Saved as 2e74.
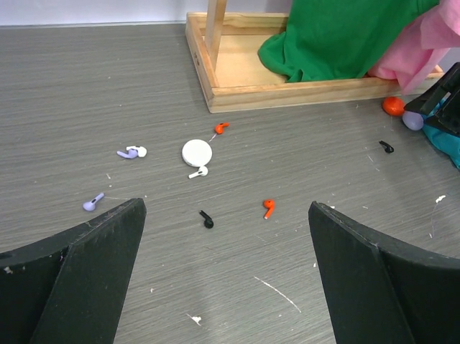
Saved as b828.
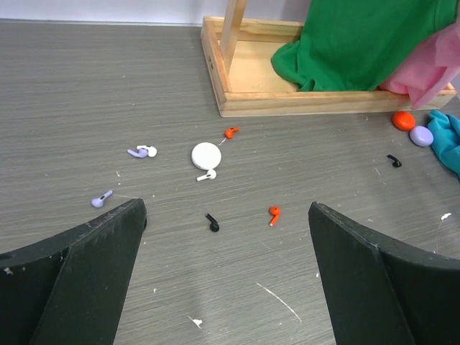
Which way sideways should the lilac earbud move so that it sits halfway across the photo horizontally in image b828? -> right
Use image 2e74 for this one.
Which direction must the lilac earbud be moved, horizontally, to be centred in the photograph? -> right
